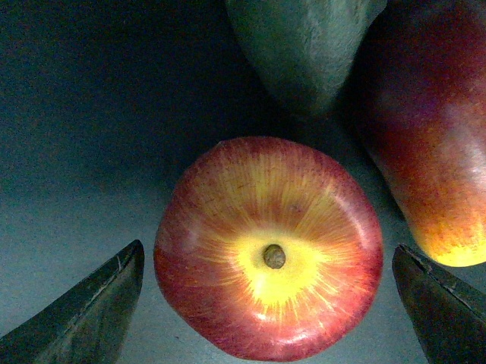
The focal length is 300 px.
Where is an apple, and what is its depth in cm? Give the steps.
Location: (269, 250)
Edges: (166, 210), (375, 292)
Size in pixels = √((375 - 166)² + (292 - 210)²) = 225 px
True size ≈ 6.9 cm
Distance = focal length · true size / size in pixels = 300 · 6.9 / 225 = 9.2 cm
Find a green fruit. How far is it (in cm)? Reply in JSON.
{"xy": [304, 45], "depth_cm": 10.3}
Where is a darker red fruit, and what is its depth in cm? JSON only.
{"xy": [425, 136], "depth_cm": 10.9}
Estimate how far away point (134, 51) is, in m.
0.134
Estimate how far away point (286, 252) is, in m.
0.088
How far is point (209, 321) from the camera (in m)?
0.087
